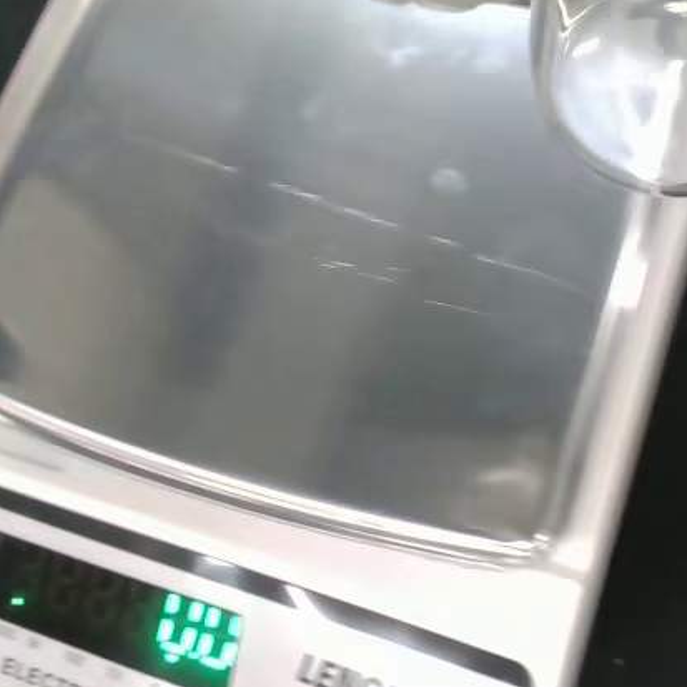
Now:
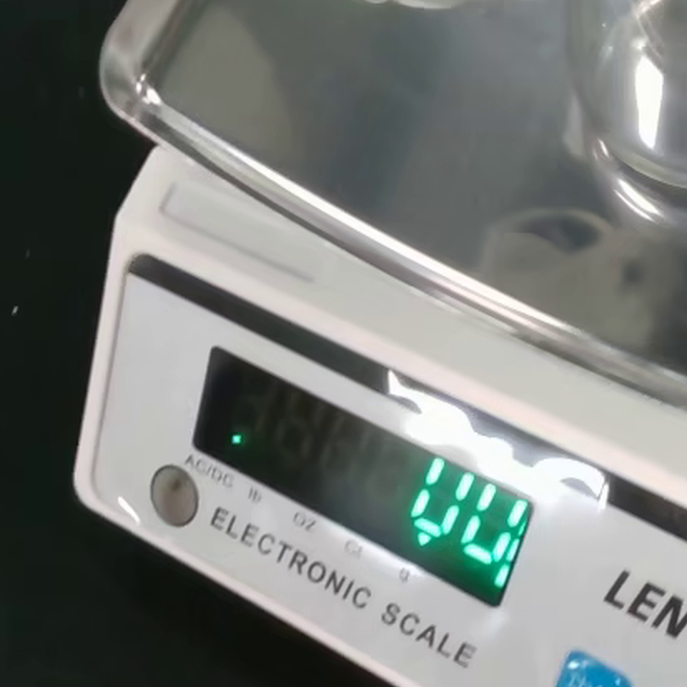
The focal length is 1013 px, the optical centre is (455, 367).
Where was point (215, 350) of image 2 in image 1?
out of view
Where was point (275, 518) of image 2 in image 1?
[51, 659]
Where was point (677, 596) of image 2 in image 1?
[344, 667]
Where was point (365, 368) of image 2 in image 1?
[110, 532]
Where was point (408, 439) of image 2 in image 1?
[149, 582]
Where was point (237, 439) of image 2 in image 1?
[16, 601]
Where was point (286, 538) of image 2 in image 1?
[62, 674]
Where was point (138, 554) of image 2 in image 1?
out of view
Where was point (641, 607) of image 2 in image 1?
[323, 680]
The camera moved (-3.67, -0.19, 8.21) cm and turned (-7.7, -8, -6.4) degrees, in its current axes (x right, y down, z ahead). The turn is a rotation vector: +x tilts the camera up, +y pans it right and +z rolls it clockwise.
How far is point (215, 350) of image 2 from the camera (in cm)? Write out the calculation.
Match in image 1: out of view, so can't triangulate
Depth by eye: about 21.3 cm
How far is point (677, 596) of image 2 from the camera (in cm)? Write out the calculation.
Match in image 1: (344, 667)
Lens distortion: small
Without the rotation = (344, 667) rotated by (7.7, 8, 6.4) degrees = (463, 516)
Shift in x = 463 - 677 = -214 px
Pixels from centre = 463 - 455 = 8 px
Depth = (focal length * move right - pixels from centre * move ahead) / shift = (1013 * (-3.67) - 8 * 8.21) / (-214) = (-3717.71 - 65.68) / (-214) = -3783.39 / (-214) = 17.7 cm
